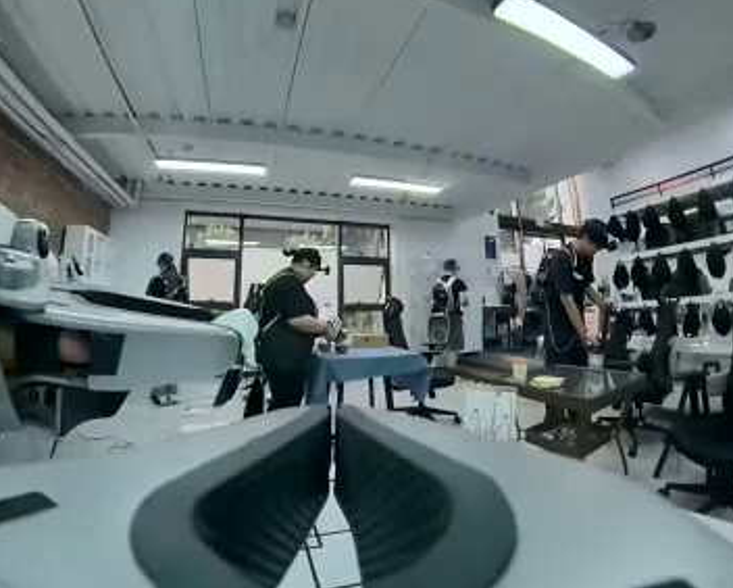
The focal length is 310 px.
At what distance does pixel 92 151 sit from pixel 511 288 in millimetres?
6831

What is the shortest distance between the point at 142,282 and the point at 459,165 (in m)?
4.554

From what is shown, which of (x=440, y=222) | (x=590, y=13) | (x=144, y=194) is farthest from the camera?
(x=440, y=222)

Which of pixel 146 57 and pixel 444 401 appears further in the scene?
pixel 444 401

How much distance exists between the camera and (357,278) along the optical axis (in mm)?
4945

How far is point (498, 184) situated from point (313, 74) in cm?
317.4

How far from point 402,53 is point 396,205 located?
3085 millimetres

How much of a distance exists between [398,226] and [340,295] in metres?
1.454

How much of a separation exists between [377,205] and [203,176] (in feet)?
8.894

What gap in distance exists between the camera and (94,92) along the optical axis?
6.012 feet

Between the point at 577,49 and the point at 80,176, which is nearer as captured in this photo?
the point at 577,49

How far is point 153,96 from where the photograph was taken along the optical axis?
2.073m

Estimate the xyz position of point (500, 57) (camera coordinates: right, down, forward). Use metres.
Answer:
(1.068, -1.744, 1.908)

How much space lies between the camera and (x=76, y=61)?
1431 millimetres

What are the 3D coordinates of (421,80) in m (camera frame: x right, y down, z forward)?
(0.489, -1.728, 2.214)

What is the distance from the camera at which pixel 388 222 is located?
16.449 ft

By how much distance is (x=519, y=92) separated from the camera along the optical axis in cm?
233.0

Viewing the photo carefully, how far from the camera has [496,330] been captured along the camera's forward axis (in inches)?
228.04

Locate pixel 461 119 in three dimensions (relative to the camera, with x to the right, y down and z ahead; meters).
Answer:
(0.988, -1.714, 2.818)

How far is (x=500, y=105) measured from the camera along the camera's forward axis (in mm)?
2543

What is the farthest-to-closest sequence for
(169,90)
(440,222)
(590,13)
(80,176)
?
(440,222)
(80,176)
(169,90)
(590,13)

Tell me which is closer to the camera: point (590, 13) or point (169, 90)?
point (590, 13)

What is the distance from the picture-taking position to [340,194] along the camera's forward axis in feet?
15.439
